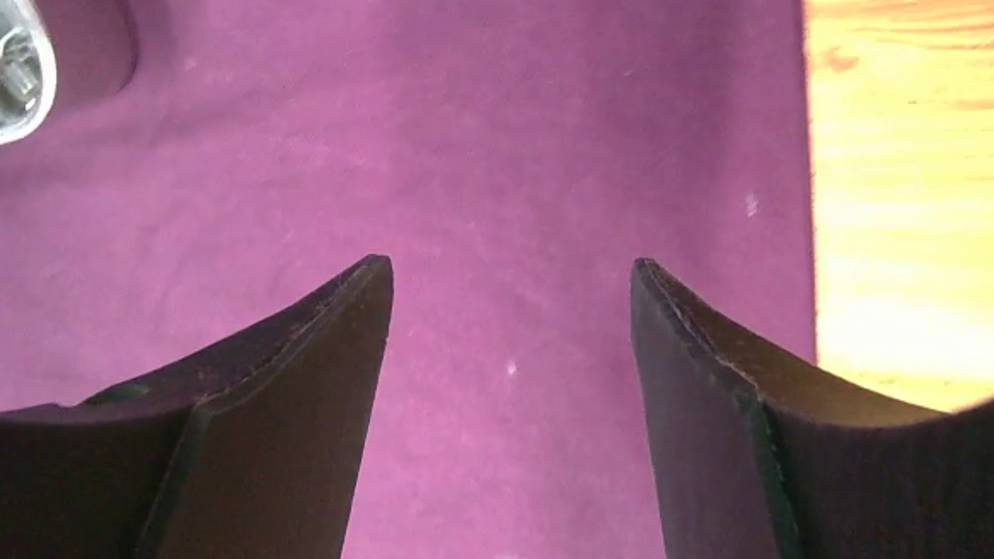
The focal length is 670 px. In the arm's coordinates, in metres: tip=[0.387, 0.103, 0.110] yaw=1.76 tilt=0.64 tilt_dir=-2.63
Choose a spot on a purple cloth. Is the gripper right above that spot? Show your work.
Purple cloth: pixel (471, 29)
Going straight down, the gripper lands at: (577, 179)
Error right in the picture ≈ -0.037 m
Error up in the picture ≈ 0.051 m
Picture right, in the arm's axes = (cos(yaw), sin(yaw)) = (cos(1.76), sin(1.76)) = (-0.188, 0.982)
Picture up, in the arm's axes = (-sin(yaw), cos(yaw)) = (-0.982, -0.188)
Move = error right · picture right + error up · picture up = -0.037 · (-0.188, 0.982) + 0.051 · (-0.982, -0.188) = (-0.043, -0.046) m
New position = tip + move = (0.387, 0.103) + (-0.043, -0.046) = (0.344, 0.057) m
Distance to move = √((-0.043)² + (-0.046)²) = 0.063 m
Lined up (within 0.02 m)? 0.063 ≥ 0.02, so no
